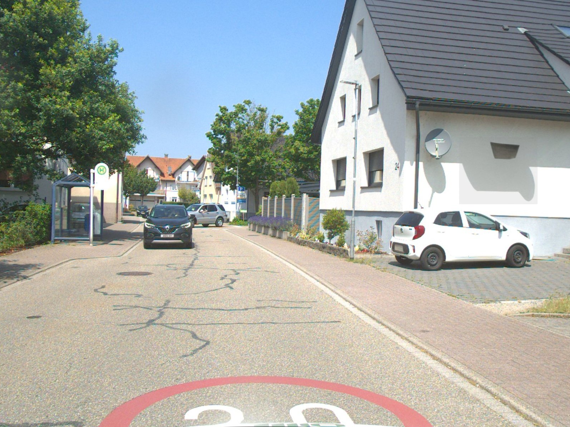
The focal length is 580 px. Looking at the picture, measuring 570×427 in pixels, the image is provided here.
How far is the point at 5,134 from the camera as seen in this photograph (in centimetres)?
2073

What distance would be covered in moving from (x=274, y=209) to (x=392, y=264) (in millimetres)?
18848

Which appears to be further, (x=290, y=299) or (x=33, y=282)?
(x=33, y=282)

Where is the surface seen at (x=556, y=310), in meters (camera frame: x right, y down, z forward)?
(4.01, 1.36, 8.61)

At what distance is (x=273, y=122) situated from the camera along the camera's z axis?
51.5 metres

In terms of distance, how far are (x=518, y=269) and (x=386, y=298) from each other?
5.79 metres

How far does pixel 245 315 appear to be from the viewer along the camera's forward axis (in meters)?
8.28

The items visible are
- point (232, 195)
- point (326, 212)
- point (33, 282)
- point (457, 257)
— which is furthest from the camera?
point (232, 195)

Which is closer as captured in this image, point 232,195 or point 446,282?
point 446,282

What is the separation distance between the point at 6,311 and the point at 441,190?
42.3 feet

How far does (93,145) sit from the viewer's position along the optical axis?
23.6 m

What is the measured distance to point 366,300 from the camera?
9.52 metres

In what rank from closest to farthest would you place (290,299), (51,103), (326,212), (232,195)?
(290,299)
(51,103)
(326,212)
(232,195)

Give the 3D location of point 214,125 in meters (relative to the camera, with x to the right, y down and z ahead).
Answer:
(-6.55, -7.73, 52.98)

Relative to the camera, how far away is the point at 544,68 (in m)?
19.2

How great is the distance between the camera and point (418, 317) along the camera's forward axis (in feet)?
26.9

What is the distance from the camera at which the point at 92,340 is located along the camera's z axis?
21.5 ft

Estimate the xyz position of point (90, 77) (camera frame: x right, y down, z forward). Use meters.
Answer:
(-8.76, -5.88, 25.69)

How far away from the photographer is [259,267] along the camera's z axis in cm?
1450

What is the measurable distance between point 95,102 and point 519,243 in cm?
1725

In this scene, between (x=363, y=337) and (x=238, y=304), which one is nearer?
(x=363, y=337)

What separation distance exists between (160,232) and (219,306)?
42.6ft

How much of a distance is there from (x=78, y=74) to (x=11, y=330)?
711 inches
